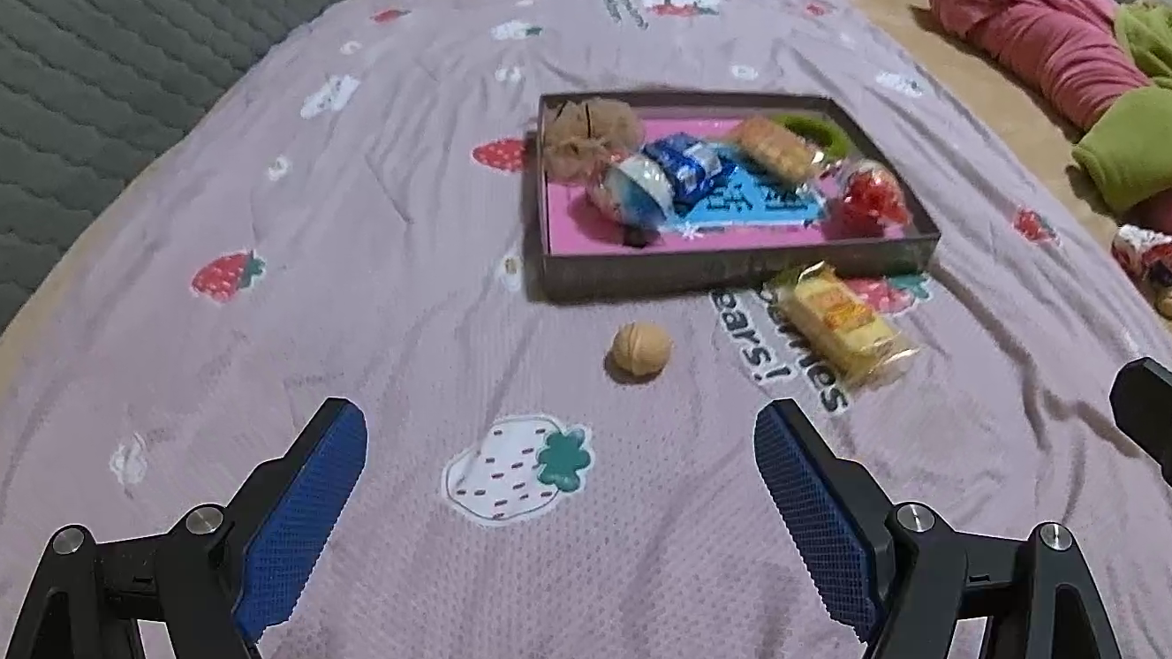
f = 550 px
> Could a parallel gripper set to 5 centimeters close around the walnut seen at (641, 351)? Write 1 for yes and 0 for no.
1
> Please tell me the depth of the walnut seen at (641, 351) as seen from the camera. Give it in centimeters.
Looks like 29.1 centimeters.
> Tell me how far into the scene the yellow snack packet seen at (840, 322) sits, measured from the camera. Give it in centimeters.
Looks like 29.0 centimeters.
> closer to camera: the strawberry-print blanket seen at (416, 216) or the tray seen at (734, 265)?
Pretty sure it's the tray.
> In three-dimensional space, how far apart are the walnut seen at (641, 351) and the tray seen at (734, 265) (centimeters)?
Roughly 10.0 centimeters.
